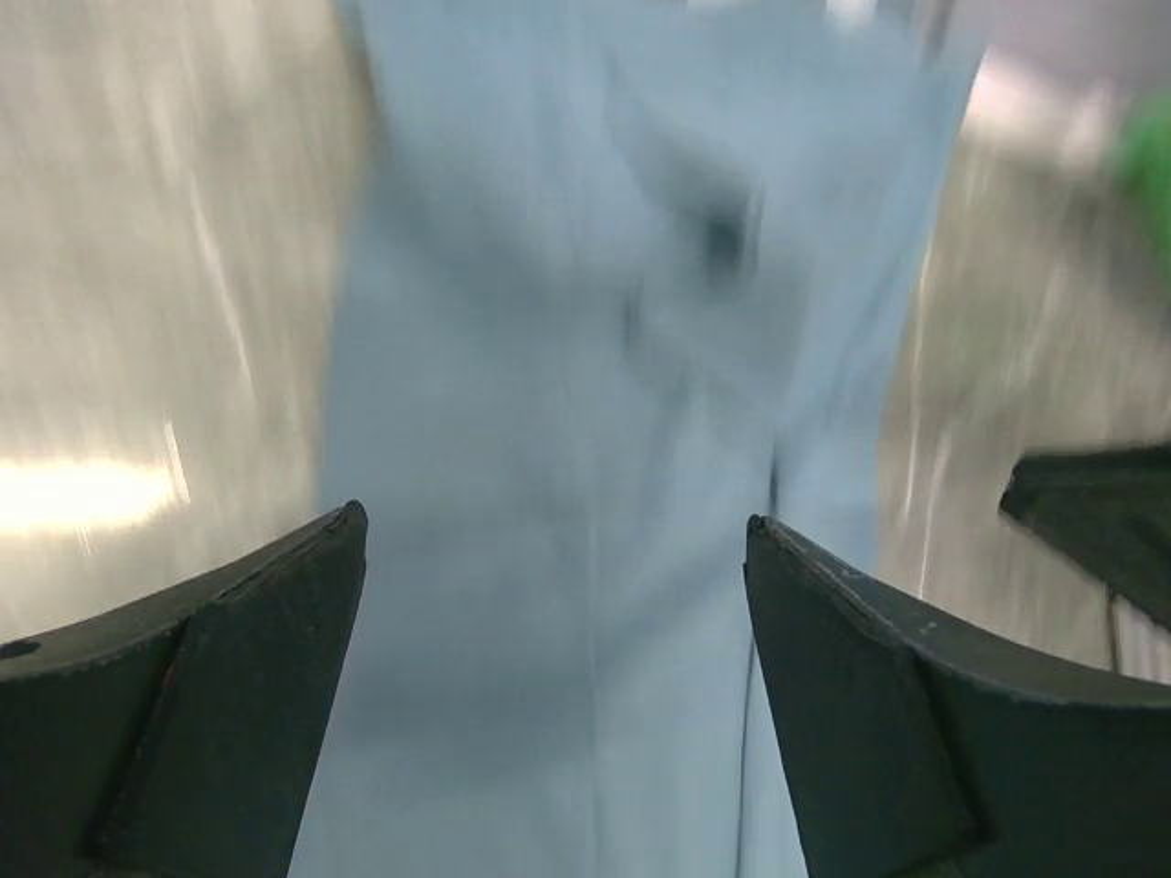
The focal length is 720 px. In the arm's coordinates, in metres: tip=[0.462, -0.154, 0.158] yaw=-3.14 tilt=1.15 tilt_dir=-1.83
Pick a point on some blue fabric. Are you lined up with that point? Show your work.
Blue fabric: pixel (644, 224)
Where the gripper would land, going straight down: (380, 550)
Offset right in the image ≈ 0.092 m
Offset up in the image ≈ 0.140 m
Image right, in the arm's axes = (cos(yaw), sin(yaw)) = (cos(-3.14), sin(-3.14)) = (-1.000, -0.002)
Image up, in the arm's axes = (-sin(yaw), cos(yaw)) = (0.002, -1.000)
Move = offset right × image right + offset up × image up = 0.092 × (-1.000, -0.002) + 0.140 × (0.002, -1.000) = (-0.092, -0.140) m
New position = tip + move = (0.462, -0.154) + (-0.092, -0.140) = (0.370, -0.294) m
Length of the move = √((-0.092)² + (-0.140)²) = 0.168 m
Lined up (within 0.02 m)? 0.168 ≥ 0.02, so no
